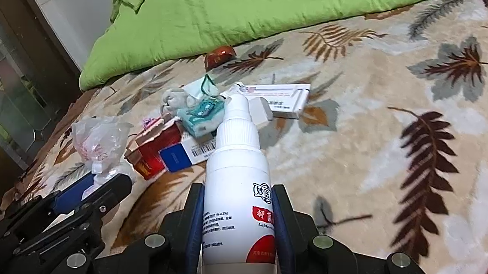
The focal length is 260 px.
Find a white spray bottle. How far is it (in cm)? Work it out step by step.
Location: (239, 191)
Endpoints: (204, 190), (271, 190)
Apparent size = 271 - 204 = 67 px
True size ≈ 2.8 cm
Distance = focal length · true size / apparent size = 260 · 2.8 / 67 = 10.9 cm
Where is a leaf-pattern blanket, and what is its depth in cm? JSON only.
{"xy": [433, 127], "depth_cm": 21.0}
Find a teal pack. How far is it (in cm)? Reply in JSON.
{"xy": [204, 116], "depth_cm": 30.4}
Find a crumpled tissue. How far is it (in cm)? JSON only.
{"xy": [174, 97], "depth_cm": 34.6}
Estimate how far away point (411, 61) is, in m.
0.303
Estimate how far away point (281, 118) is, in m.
0.332
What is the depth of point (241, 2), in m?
0.582
